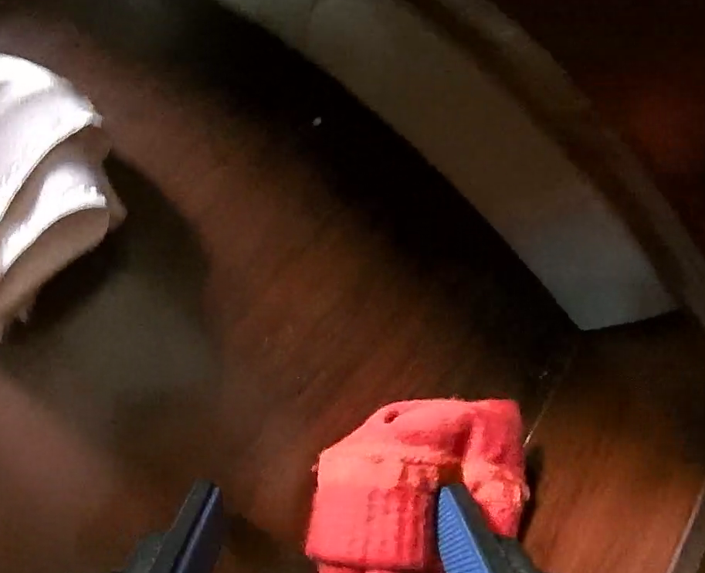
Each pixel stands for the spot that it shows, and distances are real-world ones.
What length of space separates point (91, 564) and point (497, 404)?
0.408 feet

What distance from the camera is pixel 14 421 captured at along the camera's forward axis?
0.333 feet

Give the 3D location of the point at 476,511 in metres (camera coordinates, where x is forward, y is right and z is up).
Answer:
(0.099, 0.030, -0.051)

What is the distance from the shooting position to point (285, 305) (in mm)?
143

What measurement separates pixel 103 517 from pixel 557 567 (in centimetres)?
12.4

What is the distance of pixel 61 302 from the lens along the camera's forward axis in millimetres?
117

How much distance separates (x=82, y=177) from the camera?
0.350 feet

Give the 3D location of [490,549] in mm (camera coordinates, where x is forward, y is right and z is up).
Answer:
(84, 29, -53)

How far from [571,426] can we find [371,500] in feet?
0.258

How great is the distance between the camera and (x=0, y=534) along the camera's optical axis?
90 mm

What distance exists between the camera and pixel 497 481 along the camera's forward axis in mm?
118

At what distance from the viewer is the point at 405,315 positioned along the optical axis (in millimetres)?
159

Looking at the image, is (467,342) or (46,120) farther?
(467,342)

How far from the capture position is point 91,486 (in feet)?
0.346

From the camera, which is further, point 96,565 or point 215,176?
point 215,176

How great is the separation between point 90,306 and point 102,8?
0.409ft

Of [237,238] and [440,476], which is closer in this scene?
[440,476]

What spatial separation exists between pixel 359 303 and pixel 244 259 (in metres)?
0.039

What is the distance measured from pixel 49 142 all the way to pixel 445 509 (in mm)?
139

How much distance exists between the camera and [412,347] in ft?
0.514

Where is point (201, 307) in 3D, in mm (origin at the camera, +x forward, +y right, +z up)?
(133, -43, -5)
